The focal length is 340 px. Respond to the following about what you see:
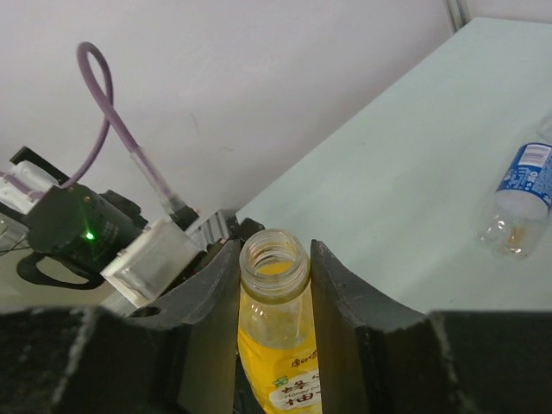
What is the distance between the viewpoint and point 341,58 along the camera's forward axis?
75.7cm

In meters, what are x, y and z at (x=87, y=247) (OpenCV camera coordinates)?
(-0.136, 0.027, 0.237)

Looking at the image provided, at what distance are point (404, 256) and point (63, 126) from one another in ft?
2.218

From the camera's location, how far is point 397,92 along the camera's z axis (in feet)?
2.428

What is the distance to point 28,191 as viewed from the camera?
0.417 m

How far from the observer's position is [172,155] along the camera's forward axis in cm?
76.2

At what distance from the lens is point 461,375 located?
31 mm

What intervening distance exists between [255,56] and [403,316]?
72.3 centimetres

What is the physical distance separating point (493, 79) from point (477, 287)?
401 millimetres

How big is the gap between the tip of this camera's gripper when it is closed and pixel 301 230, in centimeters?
50.9

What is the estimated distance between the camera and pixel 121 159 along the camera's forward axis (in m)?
0.733

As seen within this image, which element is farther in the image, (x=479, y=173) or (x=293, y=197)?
(x=293, y=197)

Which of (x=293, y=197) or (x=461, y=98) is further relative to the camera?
(x=293, y=197)

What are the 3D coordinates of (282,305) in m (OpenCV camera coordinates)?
(0.001, 0.040, 0.141)

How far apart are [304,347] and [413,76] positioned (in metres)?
0.735

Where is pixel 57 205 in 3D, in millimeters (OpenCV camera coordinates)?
(-165, -3, 247)

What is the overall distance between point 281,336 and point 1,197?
1.485ft

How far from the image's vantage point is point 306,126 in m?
0.822

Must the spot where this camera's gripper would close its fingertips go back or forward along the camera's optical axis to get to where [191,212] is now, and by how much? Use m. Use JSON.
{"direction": "forward", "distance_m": 0.068}

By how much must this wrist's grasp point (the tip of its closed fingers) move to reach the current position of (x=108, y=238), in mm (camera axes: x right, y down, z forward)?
(-126, 5, 99)

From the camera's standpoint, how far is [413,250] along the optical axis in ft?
1.612

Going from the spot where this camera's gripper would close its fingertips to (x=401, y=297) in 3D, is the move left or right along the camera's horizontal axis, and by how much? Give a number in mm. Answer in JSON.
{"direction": "right", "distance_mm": 168}

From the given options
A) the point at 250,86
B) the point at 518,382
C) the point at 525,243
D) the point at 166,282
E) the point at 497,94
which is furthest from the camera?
the point at 250,86

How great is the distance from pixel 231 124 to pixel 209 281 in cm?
70.7

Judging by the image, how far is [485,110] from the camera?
0.566m

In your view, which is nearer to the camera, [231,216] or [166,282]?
[166,282]

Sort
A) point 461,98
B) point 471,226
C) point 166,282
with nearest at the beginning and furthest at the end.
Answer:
point 166,282
point 471,226
point 461,98
